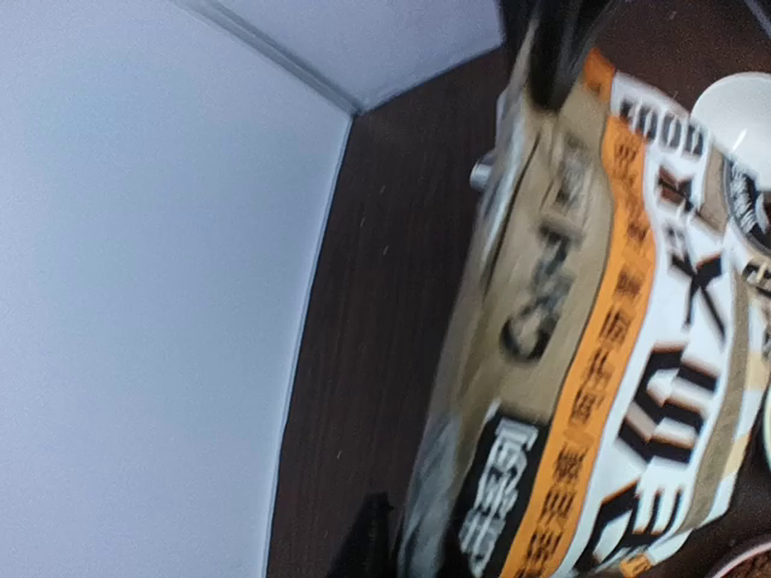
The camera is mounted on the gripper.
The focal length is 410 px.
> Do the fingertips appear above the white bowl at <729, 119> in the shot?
no
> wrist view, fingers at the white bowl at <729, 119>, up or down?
up
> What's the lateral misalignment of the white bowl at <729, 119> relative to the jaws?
right 28.9 cm
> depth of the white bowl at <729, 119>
24.7 cm
